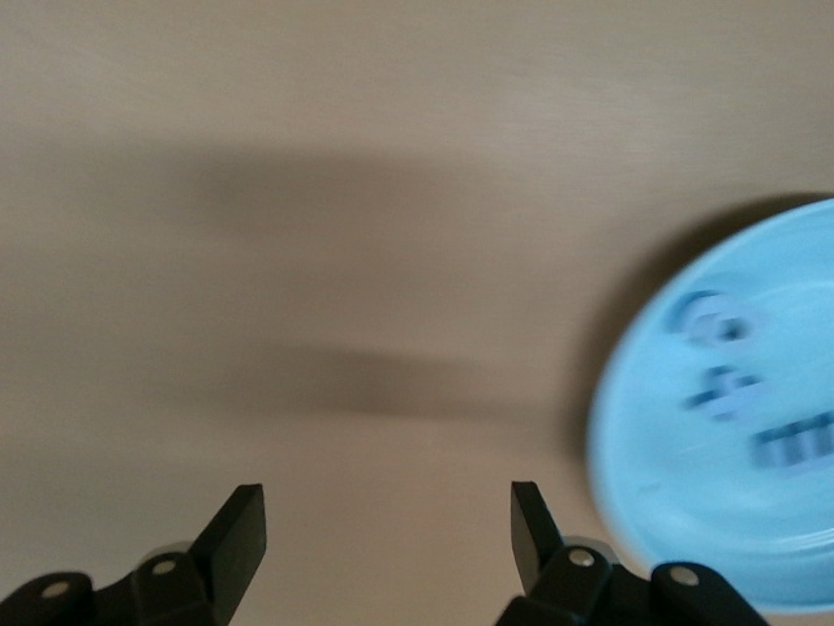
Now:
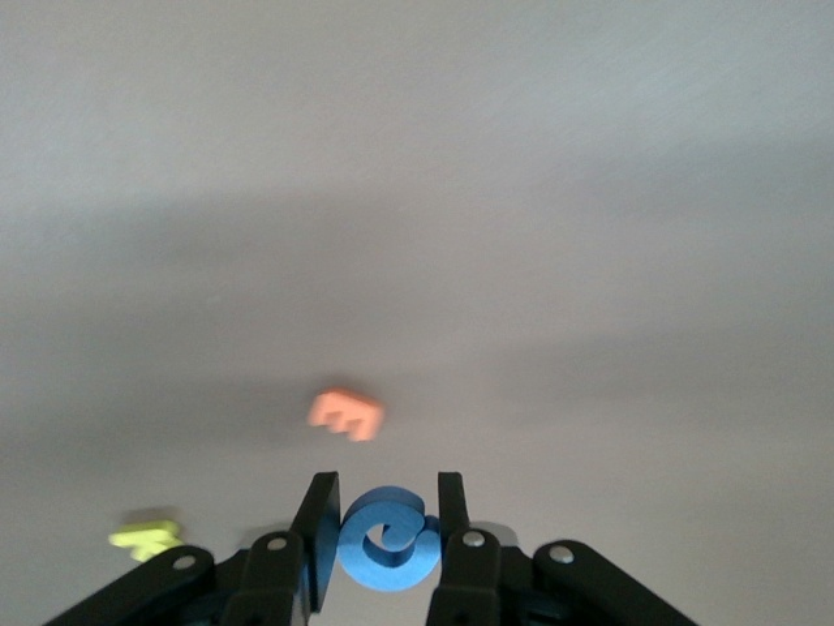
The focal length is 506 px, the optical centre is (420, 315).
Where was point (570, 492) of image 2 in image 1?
[48, 497]
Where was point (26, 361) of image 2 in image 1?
out of view
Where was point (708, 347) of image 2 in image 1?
[179, 371]
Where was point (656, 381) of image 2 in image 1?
[126, 396]
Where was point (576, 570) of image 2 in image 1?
on the gripper
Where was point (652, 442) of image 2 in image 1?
[130, 461]
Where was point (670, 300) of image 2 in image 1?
[131, 311]
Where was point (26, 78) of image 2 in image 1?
out of view
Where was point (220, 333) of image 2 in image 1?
out of view
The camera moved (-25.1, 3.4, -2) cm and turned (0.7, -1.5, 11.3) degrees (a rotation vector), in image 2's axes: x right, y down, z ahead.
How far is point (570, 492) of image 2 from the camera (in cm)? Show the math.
Same point in image 1: (48, 497)
Lens distortion: small
Corrected for the turn = (48, 497) rotated by (-0.7, 1.5, -11.3) degrees = (109, 568)
Parallax in x = 109 − 570 = -461 px
Pixels from centre = 109 − 420 = -311 px
Depth = (focal length × move right − pixels from centre × move ahead) / parallax = (506 × (-25.1) − (-311) × (-2)) / (-461) = (-12700.6 − 622) / (-461) = -13322.6 / (-461) = 28.9 cm
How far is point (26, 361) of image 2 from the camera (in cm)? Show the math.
Same point in image 1: out of view, so can't triangulate
Estimated depth ≈ 26.1 cm
